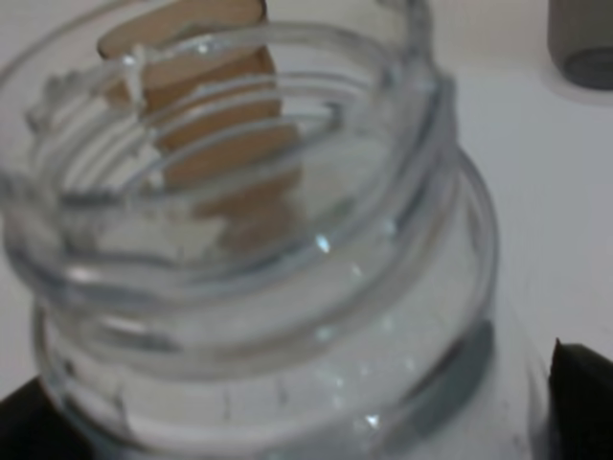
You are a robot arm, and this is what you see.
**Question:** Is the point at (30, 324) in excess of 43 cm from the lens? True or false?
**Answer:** False.

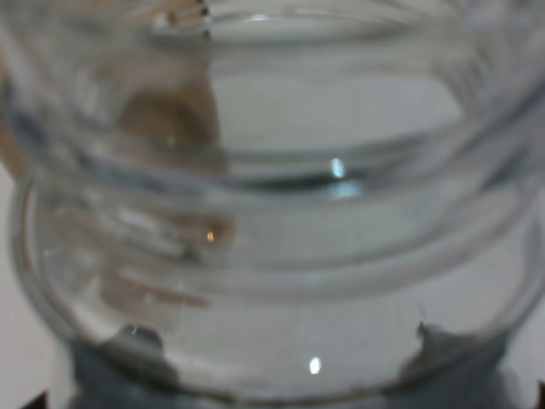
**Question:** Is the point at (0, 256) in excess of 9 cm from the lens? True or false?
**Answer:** True.

